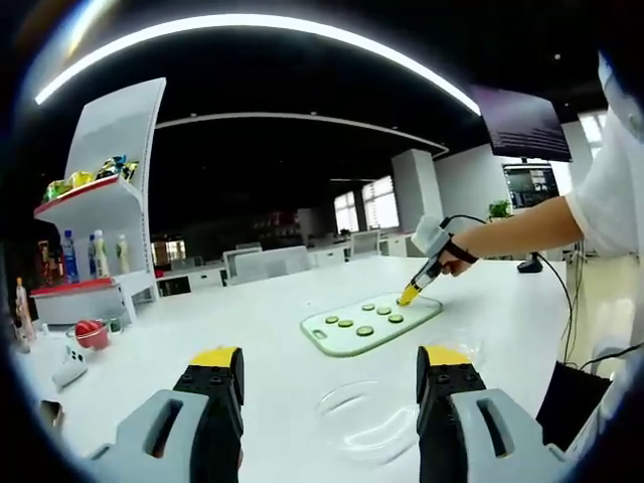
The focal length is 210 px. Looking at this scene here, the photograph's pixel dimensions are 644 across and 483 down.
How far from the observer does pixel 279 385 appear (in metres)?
0.240

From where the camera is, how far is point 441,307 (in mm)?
402

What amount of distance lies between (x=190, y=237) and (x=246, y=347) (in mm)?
3978

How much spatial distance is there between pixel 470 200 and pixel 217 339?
16.952 feet

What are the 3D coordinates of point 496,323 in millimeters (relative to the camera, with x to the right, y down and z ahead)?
(299, 140, 271)

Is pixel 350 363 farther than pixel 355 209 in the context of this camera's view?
No

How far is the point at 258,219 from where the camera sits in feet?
13.570

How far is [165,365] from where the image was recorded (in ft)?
0.851

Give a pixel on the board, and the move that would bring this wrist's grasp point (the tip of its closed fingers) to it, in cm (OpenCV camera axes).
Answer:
(368, 324), offset (8.2, 10.7, 27.2)

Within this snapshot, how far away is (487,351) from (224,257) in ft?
7.659

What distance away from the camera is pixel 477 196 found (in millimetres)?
3830

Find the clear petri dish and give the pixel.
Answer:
(360, 415)

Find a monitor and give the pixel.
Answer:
[528, 181]

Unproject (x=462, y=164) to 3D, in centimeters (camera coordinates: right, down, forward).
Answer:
(315.0, -189.6, 403.1)

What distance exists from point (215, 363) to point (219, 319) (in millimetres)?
530

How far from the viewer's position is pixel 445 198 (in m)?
4.640

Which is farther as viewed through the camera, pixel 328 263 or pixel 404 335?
pixel 328 263

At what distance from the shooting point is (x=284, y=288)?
33.30 inches

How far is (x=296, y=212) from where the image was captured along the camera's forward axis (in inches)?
178.11

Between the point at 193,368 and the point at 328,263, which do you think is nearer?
the point at 193,368

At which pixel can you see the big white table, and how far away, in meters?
(252, 322), 0.490 meters
